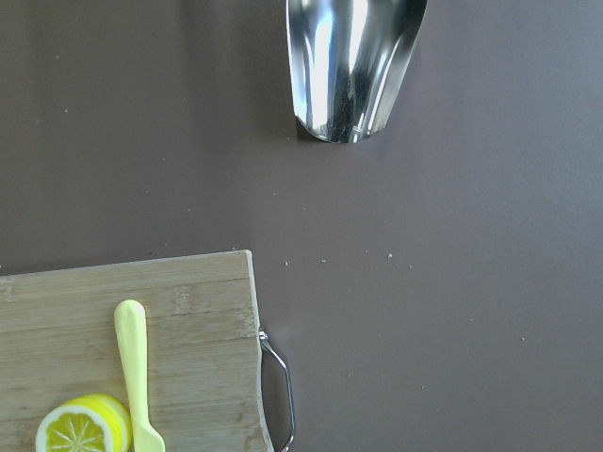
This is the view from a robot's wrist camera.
<question>How far does the camera sit from the point at <256, 162>?</question>
<answer>The point at <256, 162> sits about 34.1 centimetres away.</answer>
<question>Need depth of the point at <461, 246> from the camera.</question>
<answer>The camera is 34.0 centimetres from the point at <461, 246>.</answer>
<question>What's the z-distance of the point at <399, 228> from the camera?</question>
<answer>Around 34.0 centimetres.</answer>
<question>Estimate depth: the metal scoop at <353, 66>.</question>
<answer>About 32.0 centimetres.</answer>
<question>Say how far the point at <256, 162> is from the metal scoop at <353, 66>.</question>
<answer>Estimated: 10.2 centimetres.</answer>
<question>Find the distance between the point at <206, 266> and the camera.</question>
<answer>Roughly 32.7 centimetres.</answer>
